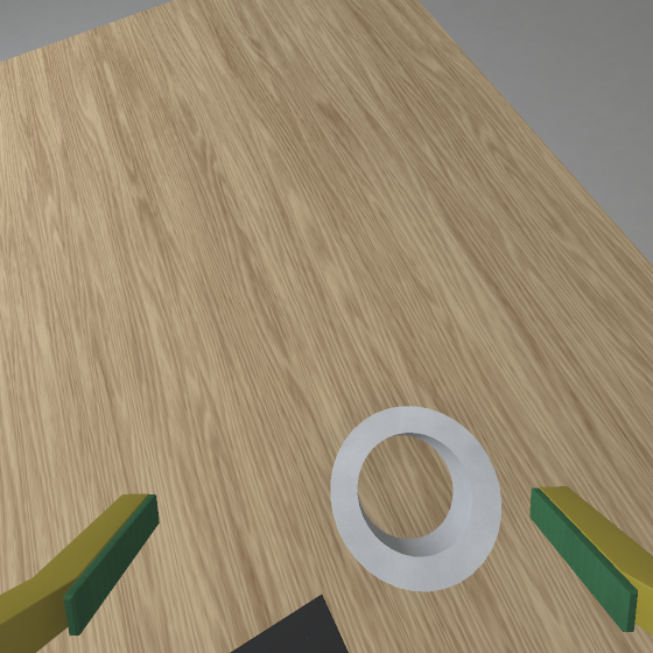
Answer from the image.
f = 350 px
depth of the point at <296, 141>: 41.0 centimeters
the point at <613, 241> vs the point at <450, 462> nearer: the point at <450, 462>
depth at the point at <524, 110>: 155.6 centimeters
front-most of the point at <49, 395>, the point at <427, 5>: the point at <49, 395>
distance the point at <296, 141> to the point at <49, 395>: 36.8 centimeters
viewer distance to the point at <397, 632>: 25.1 centimeters
